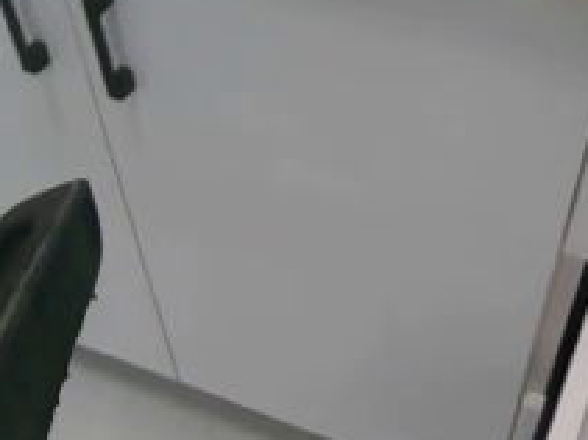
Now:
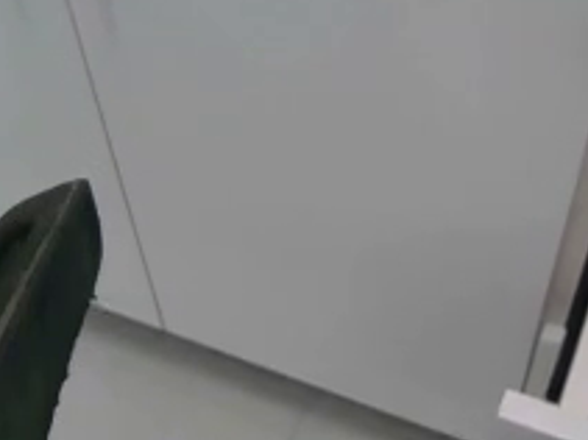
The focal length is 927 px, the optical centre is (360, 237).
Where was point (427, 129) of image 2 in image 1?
[420, 232]
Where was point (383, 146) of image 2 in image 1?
[380, 243]
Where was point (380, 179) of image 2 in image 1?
[378, 269]
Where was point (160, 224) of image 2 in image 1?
[177, 293]
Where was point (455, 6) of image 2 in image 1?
[443, 140]
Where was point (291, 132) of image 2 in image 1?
[298, 227]
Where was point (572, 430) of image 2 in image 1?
out of view
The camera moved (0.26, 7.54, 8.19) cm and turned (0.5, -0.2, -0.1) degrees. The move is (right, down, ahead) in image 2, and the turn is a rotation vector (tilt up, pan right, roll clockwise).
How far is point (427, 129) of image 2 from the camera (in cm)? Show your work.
Match in image 1: (420, 232)
Lens distortion: small
Corrected for the turn = (420, 232) rotated by (-0.5, 0.2, 0.1) degrees = (423, 240)
Parallax in y = 240 − 129 = 111 px
Pixels from centre = 240 − 237 = 3 px
Depth = (focal length × move down − pixels from centre × move ahead) ÷ parallax = (927 × 7.54 − 3 × 8.19) ÷ 111 = (6989.58 − 24.57) ÷ 111 = 6965.01 ÷ 111 = 62.7 cm
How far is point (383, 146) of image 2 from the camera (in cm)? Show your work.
Match in image 1: (380, 243)
Lens distortion: small
Corrected for the turn = (380, 243) rotated by (-0.5, 0.2, 0.1) degrees = (383, 251)
Parallax in y = 251 − 146 = 105 px
Pixels from centre = 251 − 237 = 14 px
Depth = (focal length × move down − pixels from centre × move ahead) ÷ parallax = (927 × 7.54 − 14 × 8.19) ÷ 105 = (6989.58 − 114.66) ÷ 105 = 6874.92 ÷ 105 = 65.5 cm
